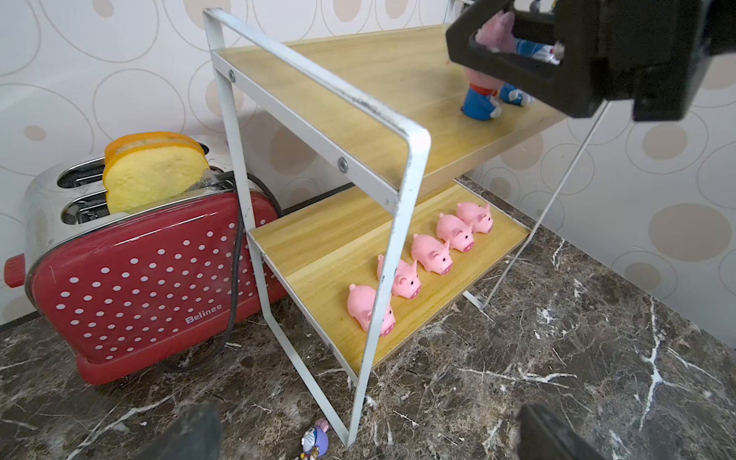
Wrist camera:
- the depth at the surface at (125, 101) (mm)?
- 406 millimeters
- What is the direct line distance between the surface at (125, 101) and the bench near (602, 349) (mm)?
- 754 millimeters
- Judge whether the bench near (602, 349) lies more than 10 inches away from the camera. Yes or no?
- yes
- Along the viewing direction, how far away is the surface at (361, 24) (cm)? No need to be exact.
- 57 centimeters
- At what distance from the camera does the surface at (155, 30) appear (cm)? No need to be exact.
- 39 centimeters
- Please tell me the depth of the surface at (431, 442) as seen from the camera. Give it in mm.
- 366 millimeters
